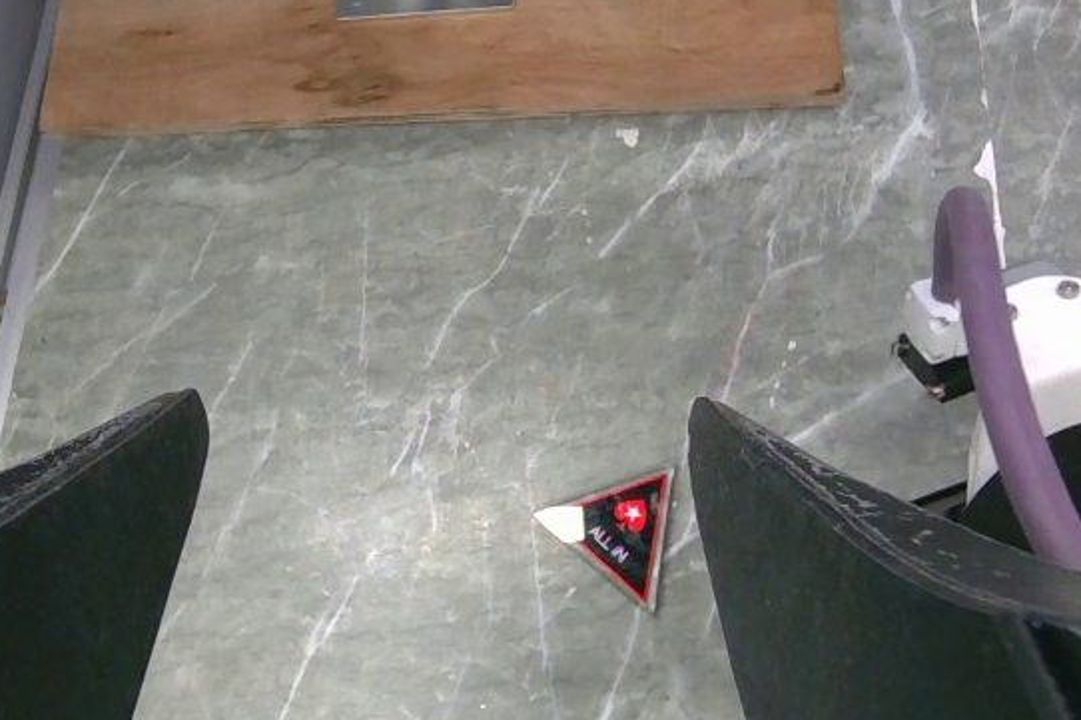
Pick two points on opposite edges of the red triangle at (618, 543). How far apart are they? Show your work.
Actual span ≈ 5.1 cm
Endpoints: (602, 492), (637, 602)
Span in pixels = √((637 - 602)² + (602 - 492)²) = 115 px
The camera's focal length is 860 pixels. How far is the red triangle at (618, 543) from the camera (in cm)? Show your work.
Distance from the camera = focal length × actual span / span in pixels = 860 × 5.1 / 115 = 38.1 cm
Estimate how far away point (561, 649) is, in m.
0.388
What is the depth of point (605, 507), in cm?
39.7
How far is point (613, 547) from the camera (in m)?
0.392
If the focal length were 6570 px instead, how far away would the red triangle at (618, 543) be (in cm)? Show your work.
Distance from the camera = focal length × actual span / span in pixels = 6570 × 5.1 / 115 = 291.4 cm
